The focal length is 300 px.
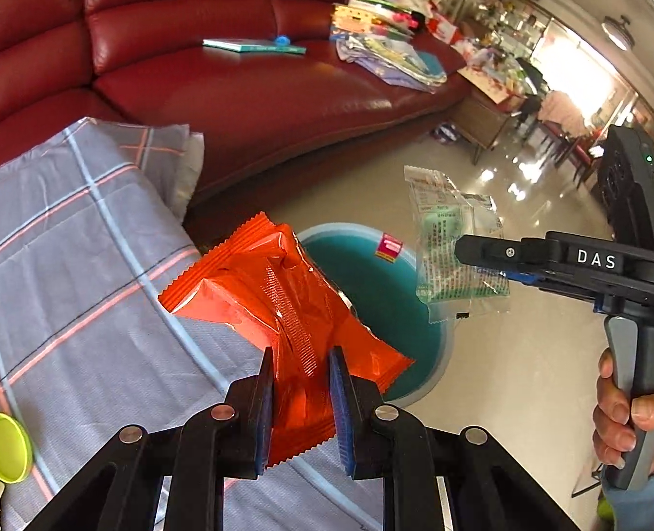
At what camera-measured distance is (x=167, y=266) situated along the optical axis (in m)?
0.221

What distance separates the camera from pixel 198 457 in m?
0.054

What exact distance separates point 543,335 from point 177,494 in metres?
1.404

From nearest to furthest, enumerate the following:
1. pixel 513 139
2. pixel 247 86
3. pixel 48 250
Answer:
pixel 48 250 < pixel 247 86 < pixel 513 139

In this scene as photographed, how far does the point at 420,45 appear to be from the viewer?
114.8cm

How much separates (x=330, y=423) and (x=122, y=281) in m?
0.199

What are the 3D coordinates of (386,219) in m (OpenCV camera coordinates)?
(0.223, -0.170, 1.089)

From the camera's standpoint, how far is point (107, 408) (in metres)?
0.147

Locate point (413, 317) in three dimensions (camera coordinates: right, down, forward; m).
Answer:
(0.122, 0.071, 0.406)

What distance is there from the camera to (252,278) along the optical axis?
12.1cm

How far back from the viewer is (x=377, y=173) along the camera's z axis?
1250 millimetres

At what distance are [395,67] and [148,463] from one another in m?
1.160

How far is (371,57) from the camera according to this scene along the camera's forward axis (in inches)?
33.90

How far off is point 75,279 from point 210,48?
2.841ft

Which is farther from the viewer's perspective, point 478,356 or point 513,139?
point 513,139

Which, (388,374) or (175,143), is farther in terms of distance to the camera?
(175,143)

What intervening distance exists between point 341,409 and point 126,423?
16.5cm

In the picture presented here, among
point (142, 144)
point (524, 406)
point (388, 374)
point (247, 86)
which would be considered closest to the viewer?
point (388, 374)

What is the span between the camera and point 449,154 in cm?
166.2

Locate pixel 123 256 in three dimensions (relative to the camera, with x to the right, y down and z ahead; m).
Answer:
(-0.173, -0.010, 0.214)

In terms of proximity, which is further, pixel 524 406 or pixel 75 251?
pixel 524 406

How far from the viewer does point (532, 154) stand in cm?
269.6

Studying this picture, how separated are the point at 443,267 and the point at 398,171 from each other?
1.237 meters
